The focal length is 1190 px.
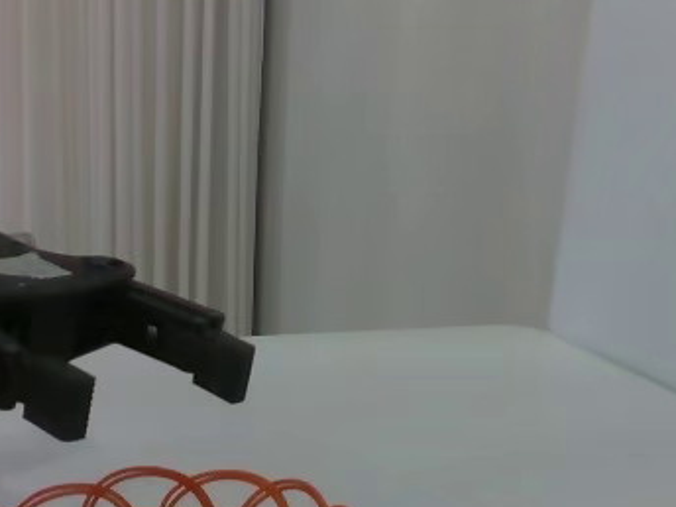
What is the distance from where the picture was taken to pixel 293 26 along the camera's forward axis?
1650 millimetres

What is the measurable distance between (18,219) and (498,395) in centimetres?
99.7

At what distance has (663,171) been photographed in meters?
0.78

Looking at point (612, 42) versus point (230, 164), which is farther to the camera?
point (230, 164)

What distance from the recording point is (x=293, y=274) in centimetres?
170.3

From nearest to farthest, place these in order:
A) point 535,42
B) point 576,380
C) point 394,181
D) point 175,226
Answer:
point 576,380
point 535,42
point 394,181
point 175,226

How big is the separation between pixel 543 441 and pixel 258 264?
1193 millimetres

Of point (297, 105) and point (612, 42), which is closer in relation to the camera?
point (612, 42)

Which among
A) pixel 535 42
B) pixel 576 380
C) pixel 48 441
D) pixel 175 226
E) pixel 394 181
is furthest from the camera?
pixel 175 226

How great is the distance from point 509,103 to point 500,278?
0.540 feet

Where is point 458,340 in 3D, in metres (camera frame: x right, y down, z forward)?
(0.086, 0.063, 0.857)

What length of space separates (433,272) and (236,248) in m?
0.53

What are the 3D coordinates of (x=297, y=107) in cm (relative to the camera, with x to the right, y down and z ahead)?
(-5.6, -20.1, 164.9)

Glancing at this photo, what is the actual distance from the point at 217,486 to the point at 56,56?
1.10 meters

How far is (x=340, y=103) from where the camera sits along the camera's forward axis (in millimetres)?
1507

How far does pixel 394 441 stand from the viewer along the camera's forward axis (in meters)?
0.65

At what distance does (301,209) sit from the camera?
1655 mm

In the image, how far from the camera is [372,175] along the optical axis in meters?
1.43

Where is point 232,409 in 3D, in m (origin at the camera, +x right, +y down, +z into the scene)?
(-0.060, 0.090, 0.680)

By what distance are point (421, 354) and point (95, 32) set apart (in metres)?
0.92

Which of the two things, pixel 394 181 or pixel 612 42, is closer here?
pixel 612 42

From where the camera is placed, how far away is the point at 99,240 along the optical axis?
65.09 inches

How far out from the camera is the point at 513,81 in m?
1.12
